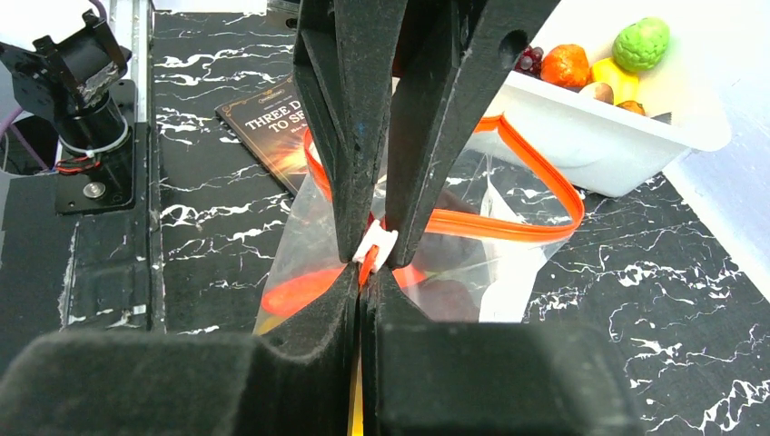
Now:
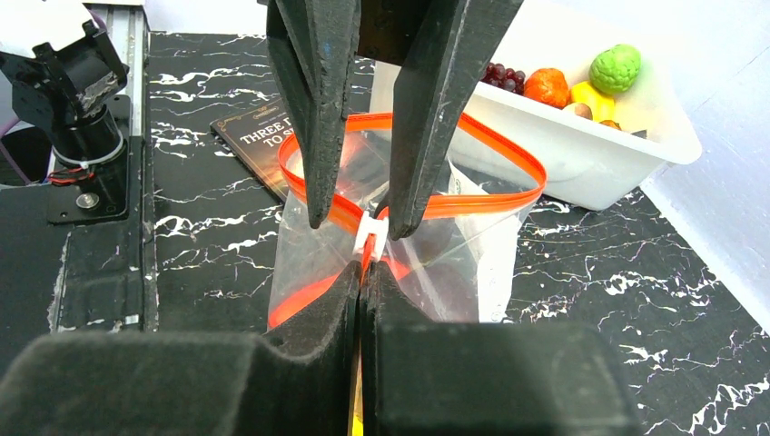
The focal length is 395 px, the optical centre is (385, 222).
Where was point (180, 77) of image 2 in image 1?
[185, 60]
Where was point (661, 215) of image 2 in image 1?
[683, 202]
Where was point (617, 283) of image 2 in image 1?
[632, 274]
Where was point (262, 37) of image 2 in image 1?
[269, 15]
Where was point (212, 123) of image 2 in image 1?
[218, 107]
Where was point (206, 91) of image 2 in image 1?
[211, 74]
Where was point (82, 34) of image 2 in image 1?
[82, 25]
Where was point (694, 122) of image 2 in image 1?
[725, 102]
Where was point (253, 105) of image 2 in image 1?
[259, 88]
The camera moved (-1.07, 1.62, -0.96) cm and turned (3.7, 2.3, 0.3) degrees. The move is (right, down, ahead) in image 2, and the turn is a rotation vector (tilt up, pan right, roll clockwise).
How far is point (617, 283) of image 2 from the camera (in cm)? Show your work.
Match in image 1: (632, 274)
Lens distortion: small
Corrected for the turn = (632, 274) rotated by (-3.7, -2.3, -0.3) degrees = (613, 297)
Parallax in y = 297 - 283 = 14 px
Pixels from centre = 297 - 222 = 75 px
Depth = (focal length * move down - pixels from centre * move ahead) / parallax = (395 * 1.62 - 75 * (-0.96)) / 14 = (639.9 - (-72)) / 14 = 711.9 / 14 = 50.9 cm
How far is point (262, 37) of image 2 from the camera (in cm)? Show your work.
Match in image 1: (269, 15)
Lens distortion: small
Corrected for the turn = (269, 15) rotated by (-3.7, -2.3, -0.3) degrees = (254, 45)
Parallax in x = 254 - 262 = -8 px, too small to triangulate
Depth: about 65.5 cm
